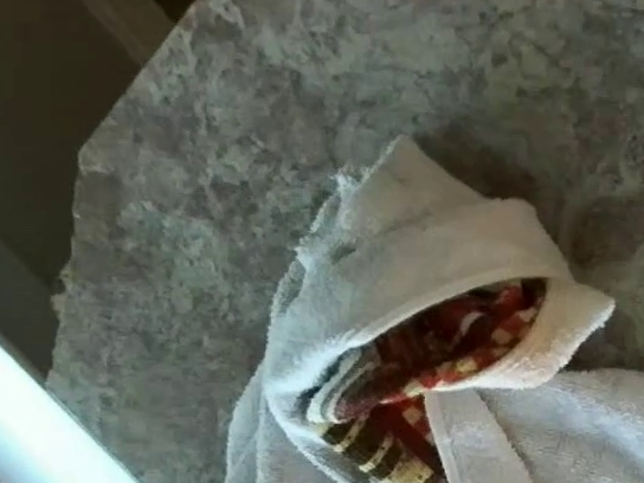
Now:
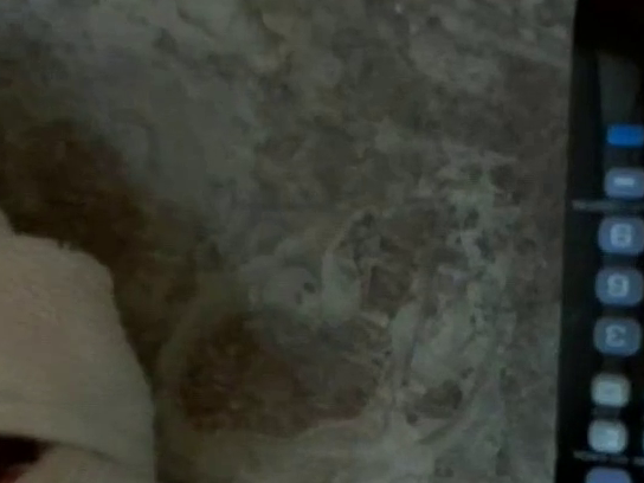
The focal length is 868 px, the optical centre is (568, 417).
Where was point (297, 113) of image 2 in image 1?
[587, 100]
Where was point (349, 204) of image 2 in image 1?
[624, 134]
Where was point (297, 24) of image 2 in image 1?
[576, 58]
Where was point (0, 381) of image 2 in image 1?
[522, 258]
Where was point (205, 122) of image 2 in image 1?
[548, 121]
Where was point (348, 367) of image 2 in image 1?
out of view
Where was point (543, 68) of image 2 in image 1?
out of view
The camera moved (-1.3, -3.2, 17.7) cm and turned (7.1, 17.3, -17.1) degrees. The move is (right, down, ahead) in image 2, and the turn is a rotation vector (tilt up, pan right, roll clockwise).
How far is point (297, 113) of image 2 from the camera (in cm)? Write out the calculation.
Same point in image 1: (587, 100)
Lens distortion: small
With the camera's turn undone = (587, 100) rotated by (-7.1, -17.3, 17.1) degrees = (404, 191)
Shift in x = 404 − 297 = 107 px
Pixels from centre = 404 − 568 = -164 px
Depth = (focal length × move right − pixels from centre × move ahead) / shift = (868 × (-1.3) − (-164) × 17.7) / 107 = (-1128.4 − (-2902.8)) / 107 = 1774.4 / 107 = 16.6 cm
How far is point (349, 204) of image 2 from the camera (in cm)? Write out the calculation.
Same point in image 1: (624, 134)
Lens distortion: small
With the camera's turn undone = (624, 134) rotated by (-7.1, -17.3, 17.1) degrees = (429, 235)
Shift in x = 429 − 349 = 80 px
Pixels from centre = 429 − 568 = -139 px
Depth = (focal length × move right − pixels from centre × move ahead) / shift = (868 × (-1.3) − (-139) × 17.7) / 80 = (-1128.4 − (-2460.3)) / 80 = 1331.9 / 80 = 16.6 cm
